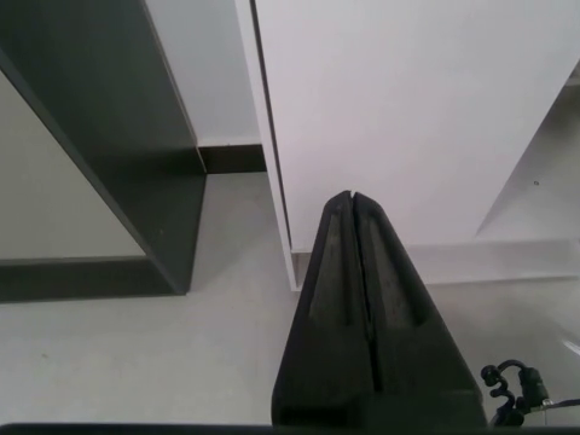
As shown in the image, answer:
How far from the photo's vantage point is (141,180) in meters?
0.491

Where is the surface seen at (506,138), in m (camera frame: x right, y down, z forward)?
(0.195, -0.071, 0.340)

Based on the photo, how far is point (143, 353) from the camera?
587 mm

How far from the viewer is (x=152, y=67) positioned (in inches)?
21.00

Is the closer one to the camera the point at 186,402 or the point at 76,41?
the point at 76,41

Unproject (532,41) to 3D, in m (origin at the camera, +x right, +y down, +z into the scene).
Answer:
(0.169, -0.123, 0.263)

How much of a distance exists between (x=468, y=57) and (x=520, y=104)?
73mm

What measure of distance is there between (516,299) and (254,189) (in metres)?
0.481

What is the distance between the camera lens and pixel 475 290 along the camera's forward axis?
599 millimetres

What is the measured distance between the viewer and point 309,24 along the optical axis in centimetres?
25.6

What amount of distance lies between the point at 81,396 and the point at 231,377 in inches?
8.14

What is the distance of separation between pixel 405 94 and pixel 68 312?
594mm

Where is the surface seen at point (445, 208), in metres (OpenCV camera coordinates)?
(0.174, -0.010, 0.429)

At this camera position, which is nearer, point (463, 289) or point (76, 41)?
point (76, 41)

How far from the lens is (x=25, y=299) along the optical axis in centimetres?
63.7

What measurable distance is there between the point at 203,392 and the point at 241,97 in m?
0.442

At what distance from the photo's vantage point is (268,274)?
25.24 inches

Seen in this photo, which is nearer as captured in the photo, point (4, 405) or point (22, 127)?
point (22, 127)

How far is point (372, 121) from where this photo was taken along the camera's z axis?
324 mm

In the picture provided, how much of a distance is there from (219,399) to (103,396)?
6.36 inches

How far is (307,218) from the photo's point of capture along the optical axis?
44.1 cm
